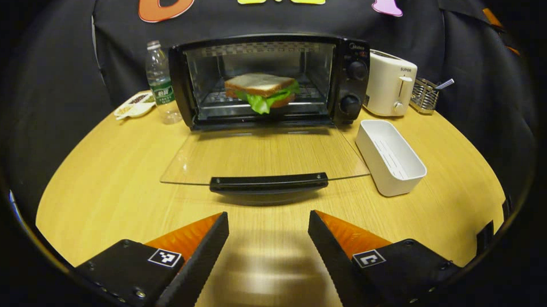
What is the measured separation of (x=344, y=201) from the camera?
21.8 centimetres

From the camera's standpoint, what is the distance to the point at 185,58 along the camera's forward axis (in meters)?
0.23

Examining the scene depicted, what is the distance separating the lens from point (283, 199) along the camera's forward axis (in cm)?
22.3

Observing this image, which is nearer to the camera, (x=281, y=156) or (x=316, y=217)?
(x=316, y=217)

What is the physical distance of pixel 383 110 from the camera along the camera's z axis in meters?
0.34

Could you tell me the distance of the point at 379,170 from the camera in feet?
0.71

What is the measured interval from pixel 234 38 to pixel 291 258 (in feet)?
1.07

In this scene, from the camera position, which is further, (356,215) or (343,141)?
(343,141)

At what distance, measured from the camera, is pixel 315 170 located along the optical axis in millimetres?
263

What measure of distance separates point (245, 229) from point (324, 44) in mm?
309

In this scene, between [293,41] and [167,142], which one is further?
[167,142]

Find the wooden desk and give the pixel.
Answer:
[97,180]

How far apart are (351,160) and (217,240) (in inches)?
9.27

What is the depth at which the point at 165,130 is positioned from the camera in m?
0.35

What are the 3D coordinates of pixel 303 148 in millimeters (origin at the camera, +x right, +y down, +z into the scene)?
(50, -9, 300)

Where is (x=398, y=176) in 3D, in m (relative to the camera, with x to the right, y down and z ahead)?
(0.186, 0.043, 0.223)

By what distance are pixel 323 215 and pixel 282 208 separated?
8.6 cm

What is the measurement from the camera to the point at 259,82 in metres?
0.31

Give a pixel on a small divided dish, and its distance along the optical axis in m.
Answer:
(134, 106), 0.412 m
